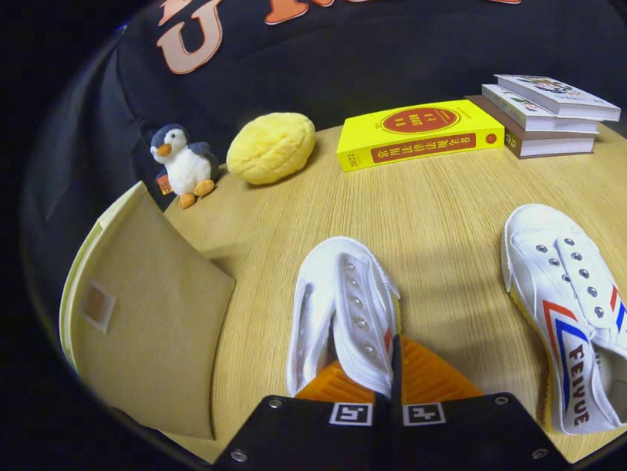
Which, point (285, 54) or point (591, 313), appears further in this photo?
point (285, 54)

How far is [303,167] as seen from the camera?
18.37 inches

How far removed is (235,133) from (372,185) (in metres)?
0.648

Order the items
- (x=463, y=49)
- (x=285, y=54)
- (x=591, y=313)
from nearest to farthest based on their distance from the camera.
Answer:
(x=591, y=313) → (x=463, y=49) → (x=285, y=54)

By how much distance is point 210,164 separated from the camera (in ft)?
1.957

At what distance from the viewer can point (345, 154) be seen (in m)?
0.381

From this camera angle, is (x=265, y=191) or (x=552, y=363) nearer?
(x=552, y=363)

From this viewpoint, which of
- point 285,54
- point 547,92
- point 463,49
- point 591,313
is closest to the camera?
point 591,313

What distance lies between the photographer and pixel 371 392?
85 mm

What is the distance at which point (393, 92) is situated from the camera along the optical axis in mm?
547

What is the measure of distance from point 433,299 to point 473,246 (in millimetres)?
76

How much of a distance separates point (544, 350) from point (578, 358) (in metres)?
0.052

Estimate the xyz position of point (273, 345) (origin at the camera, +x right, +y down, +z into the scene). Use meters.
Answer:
(-0.046, 0.122, 0.228)

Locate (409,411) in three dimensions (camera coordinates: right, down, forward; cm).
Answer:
(2.5, 6.6, 5.9)

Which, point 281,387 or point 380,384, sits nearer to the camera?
point 380,384

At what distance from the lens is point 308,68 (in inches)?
21.55

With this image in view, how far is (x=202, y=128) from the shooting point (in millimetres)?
793

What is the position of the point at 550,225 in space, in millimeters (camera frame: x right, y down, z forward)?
(194, -10, 143)

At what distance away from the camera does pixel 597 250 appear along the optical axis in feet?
0.346

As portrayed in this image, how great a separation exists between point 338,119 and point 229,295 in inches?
23.72

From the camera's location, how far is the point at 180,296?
0.239 metres

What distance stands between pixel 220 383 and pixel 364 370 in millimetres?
205

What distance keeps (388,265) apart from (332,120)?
591 millimetres
